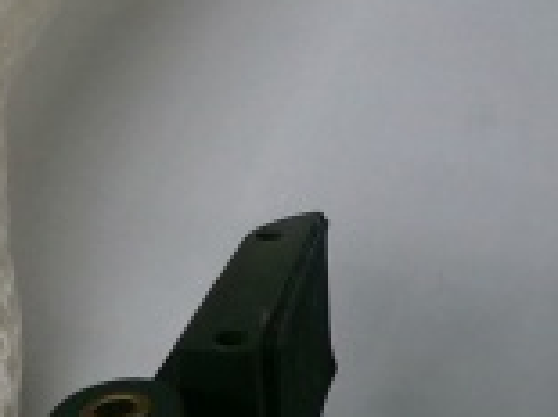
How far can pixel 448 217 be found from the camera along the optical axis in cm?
13.6

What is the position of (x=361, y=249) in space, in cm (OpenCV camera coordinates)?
(1.5, 0.7, 13.7)

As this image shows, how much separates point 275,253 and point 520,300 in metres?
0.052

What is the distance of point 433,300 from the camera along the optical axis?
127 mm

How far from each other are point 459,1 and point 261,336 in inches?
4.70

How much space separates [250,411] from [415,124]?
0.092 metres

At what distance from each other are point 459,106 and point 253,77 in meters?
0.045

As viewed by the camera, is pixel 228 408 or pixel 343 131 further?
pixel 343 131

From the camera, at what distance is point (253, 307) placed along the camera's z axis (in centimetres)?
7.9

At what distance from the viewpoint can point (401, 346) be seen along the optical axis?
12.4cm

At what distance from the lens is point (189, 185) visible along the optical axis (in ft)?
0.513

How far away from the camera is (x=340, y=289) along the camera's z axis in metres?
0.133

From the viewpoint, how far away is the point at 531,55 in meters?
0.155

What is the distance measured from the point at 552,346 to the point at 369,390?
1.16 inches

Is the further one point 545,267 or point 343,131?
point 343,131

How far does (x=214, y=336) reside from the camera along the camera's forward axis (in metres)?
0.075

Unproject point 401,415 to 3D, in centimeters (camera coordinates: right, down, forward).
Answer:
(1.9, 3.2, 11.7)

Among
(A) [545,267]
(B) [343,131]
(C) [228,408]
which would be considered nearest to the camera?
(C) [228,408]

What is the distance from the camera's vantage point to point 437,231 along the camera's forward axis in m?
0.135

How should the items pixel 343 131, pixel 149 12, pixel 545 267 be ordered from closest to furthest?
pixel 545 267 < pixel 343 131 < pixel 149 12

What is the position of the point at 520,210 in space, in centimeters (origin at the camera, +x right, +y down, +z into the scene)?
(4.3, 0.0, 13.3)

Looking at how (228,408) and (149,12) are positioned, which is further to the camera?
(149,12)
